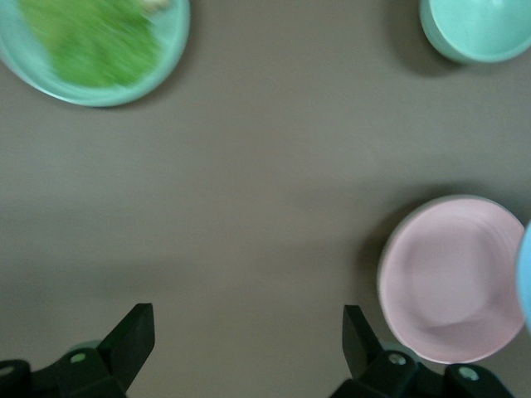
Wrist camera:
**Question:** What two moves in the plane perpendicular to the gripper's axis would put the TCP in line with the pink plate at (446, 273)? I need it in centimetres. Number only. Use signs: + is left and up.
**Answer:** (-22.9, -4.4)

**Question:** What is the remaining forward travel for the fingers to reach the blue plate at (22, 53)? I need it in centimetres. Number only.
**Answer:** 18.8

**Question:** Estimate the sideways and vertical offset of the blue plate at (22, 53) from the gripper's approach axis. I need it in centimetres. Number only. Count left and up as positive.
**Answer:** (+24.7, +20.3)

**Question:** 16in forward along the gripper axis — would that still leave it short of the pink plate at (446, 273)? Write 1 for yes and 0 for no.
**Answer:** 0

